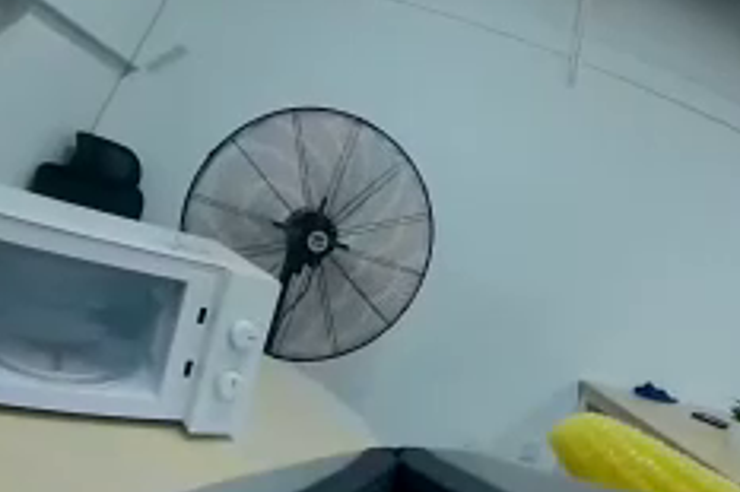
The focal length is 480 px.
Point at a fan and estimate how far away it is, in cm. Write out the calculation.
Pixel: (316, 198)
Edge pixels: (249, 126), (387, 324)
Span in the image = sqrt((387 - 249)**2 + (324 - 126)**2) = 241 px
Physical span ~ 74.3 cm
Distance from the camera = focal length * physical span / span in the image = 480 * 74.3 / 241 = 148.0 cm
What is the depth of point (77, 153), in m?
1.513
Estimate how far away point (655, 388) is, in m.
1.995
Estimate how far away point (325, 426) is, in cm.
83.0
